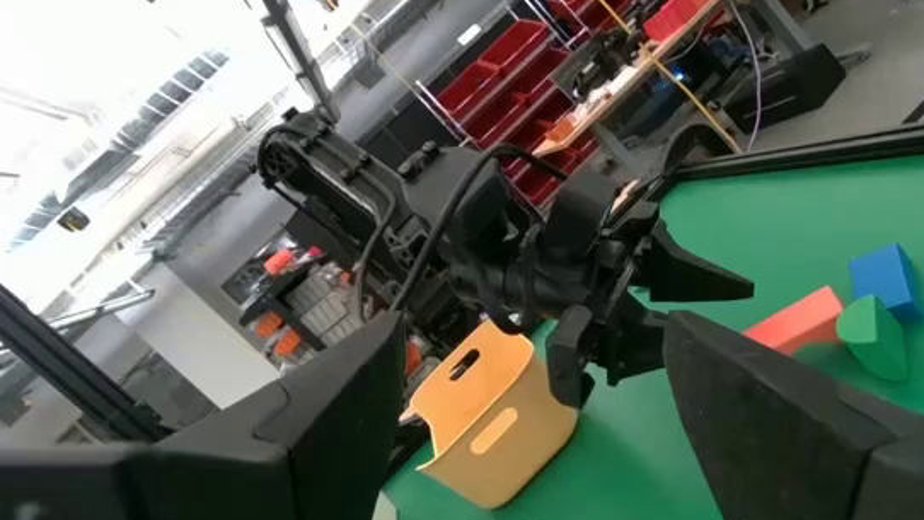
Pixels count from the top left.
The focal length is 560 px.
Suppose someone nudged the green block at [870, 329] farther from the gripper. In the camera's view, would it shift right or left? Right.
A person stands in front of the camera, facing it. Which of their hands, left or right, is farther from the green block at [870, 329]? Right.
